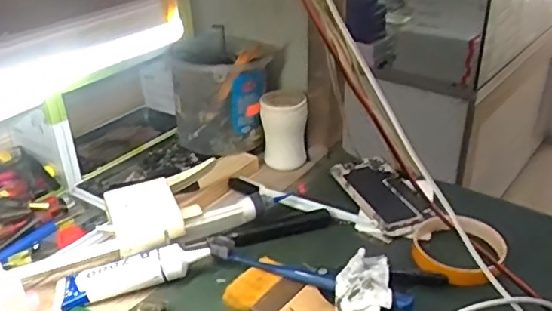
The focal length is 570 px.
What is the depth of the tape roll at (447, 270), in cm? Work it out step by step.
Endpoints: (410, 251), (508, 251)
Physical size ≈ 8.9 cm
Size in pixels = 508 - 410 = 98 px
Distance from the camera = focal length × physical size / size in pixels = 570 × 8.9 / 98 = 51.8 cm
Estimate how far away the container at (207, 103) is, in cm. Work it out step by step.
Endpoints: (217, 30), (217, 155)
Physical size ≈ 15.3 cm
Size in pixels = 155 - 30 = 125 px
Distance from the camera = focal length × physical size / size in pixels = 570 × 15.3 / 125 = 69.8 cm
